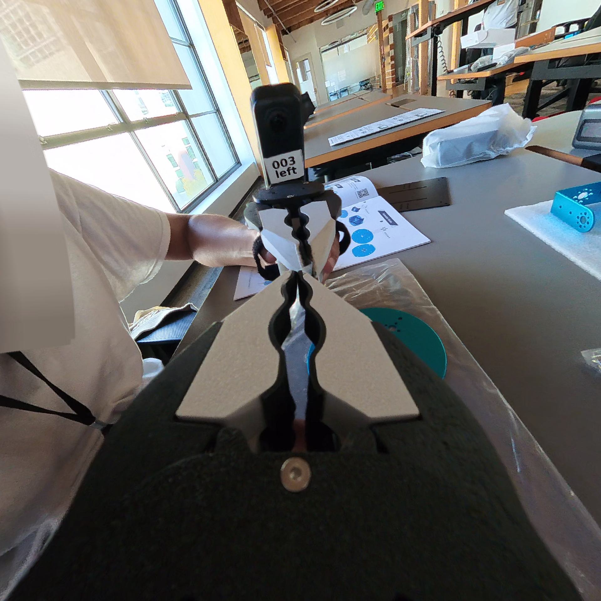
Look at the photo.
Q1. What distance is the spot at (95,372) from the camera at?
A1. 0.343 metres

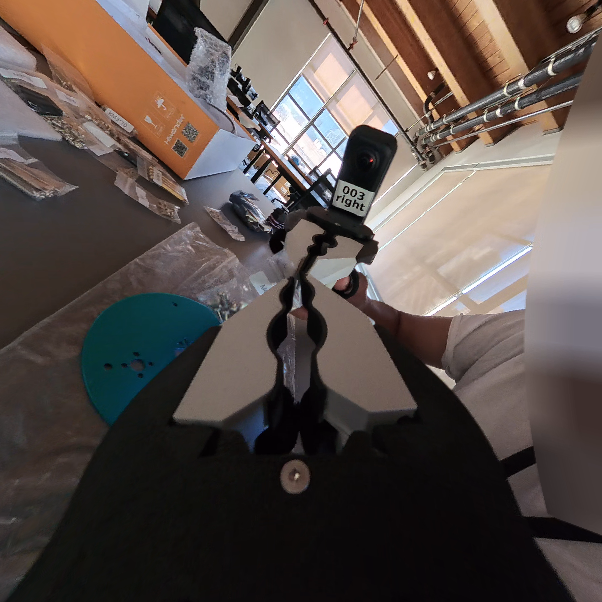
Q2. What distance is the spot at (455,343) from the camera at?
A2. 0.396 metres

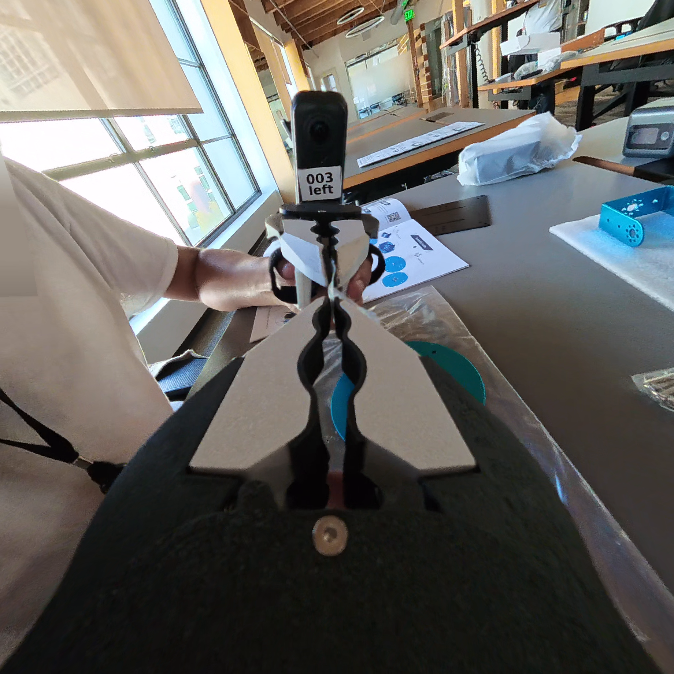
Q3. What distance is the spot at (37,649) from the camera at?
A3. 0.042 metres

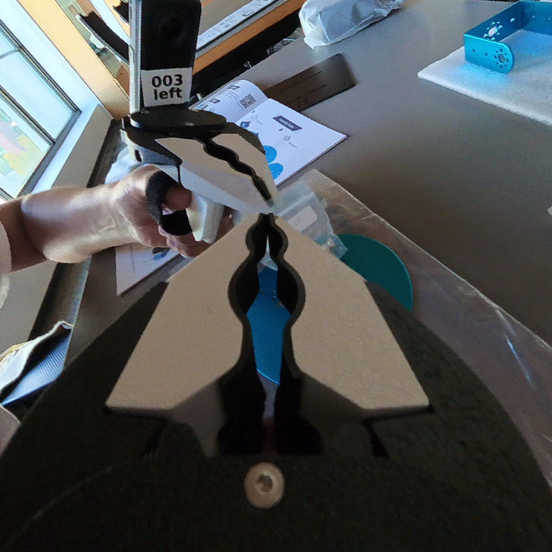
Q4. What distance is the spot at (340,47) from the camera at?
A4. 0.496 metres

